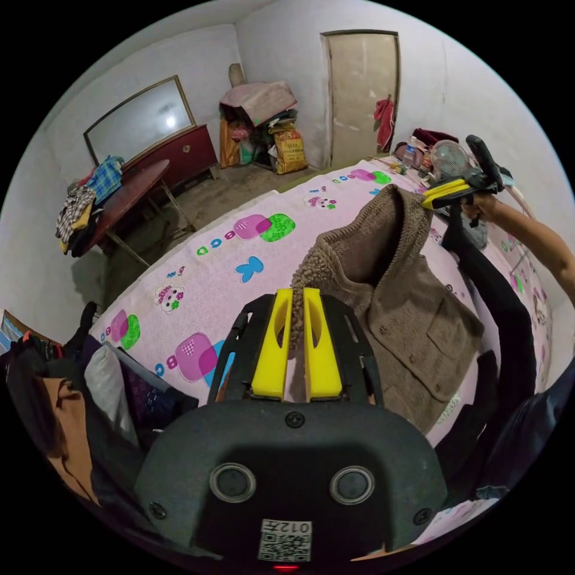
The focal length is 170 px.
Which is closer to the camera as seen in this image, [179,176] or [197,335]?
[197,335]

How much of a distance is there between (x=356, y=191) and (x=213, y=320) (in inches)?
29.54

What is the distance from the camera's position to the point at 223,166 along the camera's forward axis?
234.1cm

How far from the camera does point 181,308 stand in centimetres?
45.6

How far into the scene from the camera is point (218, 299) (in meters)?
0.459

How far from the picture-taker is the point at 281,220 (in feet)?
1.872

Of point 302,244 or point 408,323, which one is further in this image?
point 302,244

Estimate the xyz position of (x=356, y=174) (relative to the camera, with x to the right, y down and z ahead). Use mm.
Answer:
(345, -598, 701)

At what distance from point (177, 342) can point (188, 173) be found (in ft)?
8.878

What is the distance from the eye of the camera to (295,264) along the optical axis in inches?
19.18

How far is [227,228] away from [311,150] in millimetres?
2167

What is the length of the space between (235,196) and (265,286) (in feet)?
6.387

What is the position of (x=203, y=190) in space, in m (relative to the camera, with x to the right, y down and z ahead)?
(-1.280, -1.526, 2.085)

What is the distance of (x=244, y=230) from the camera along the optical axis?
563 mm

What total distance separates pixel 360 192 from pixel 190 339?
850 mm

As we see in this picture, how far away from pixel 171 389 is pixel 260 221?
1.926 feet

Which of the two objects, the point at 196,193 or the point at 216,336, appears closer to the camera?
the point at 216,336

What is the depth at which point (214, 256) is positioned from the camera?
0.525 metres

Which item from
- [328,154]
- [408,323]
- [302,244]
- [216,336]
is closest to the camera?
[408,323]

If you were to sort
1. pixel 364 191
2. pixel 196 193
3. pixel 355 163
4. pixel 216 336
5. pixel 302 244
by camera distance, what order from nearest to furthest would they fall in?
pixel 216 336 → pixel 302 244 → pixel 364 191 → pixel 355 163 → pixel 196 193

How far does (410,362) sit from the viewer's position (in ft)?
1.022

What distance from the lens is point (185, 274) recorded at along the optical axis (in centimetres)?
50.6

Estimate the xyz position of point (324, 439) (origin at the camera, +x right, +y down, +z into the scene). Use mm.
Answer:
(12, 48, 42)
